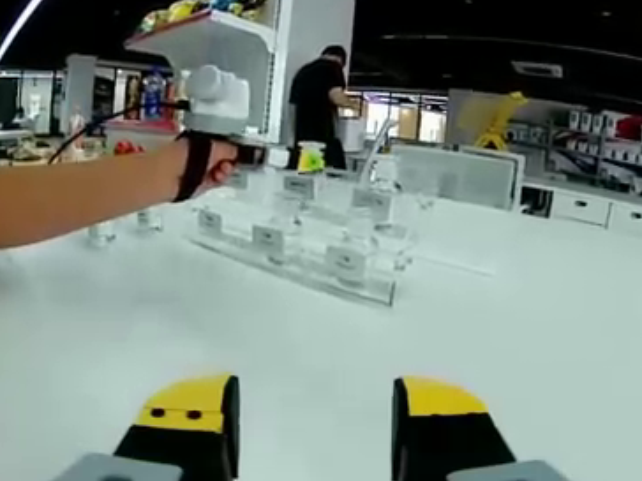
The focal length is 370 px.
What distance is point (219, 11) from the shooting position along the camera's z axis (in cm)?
103.0

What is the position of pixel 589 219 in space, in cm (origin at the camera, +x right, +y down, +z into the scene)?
(167.2, -8.4, 187.9)

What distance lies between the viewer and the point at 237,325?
1.096ft

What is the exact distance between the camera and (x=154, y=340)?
0.937 ft

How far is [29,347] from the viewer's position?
0.751 feet

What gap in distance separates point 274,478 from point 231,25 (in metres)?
1.205

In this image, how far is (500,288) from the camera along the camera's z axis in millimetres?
463

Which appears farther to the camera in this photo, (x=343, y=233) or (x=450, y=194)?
(x=450, y=194)

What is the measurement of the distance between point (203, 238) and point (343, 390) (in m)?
0.348

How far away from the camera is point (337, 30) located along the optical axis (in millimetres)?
3361

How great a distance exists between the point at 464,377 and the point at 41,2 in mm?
5881

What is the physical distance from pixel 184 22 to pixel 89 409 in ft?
4.008

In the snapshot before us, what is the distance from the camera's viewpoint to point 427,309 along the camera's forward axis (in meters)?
0.396

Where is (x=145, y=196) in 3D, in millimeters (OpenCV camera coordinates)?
(-186, -43, 362)

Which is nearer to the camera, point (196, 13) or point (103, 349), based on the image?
point (103, 349)

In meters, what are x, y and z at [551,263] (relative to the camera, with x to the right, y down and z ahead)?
(0.409, 0.051, 0.574)

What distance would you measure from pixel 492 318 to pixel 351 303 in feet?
0.526

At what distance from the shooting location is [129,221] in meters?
0.601

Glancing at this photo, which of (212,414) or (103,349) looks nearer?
(212,414)

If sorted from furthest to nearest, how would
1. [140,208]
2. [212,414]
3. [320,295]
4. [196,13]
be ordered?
[196,13] > [320,295] > [140,208] > [212,414]

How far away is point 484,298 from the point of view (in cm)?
42.9

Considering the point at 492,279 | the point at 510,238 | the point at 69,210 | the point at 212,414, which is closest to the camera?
the point at 212,414

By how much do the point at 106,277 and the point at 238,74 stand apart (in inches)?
44.15
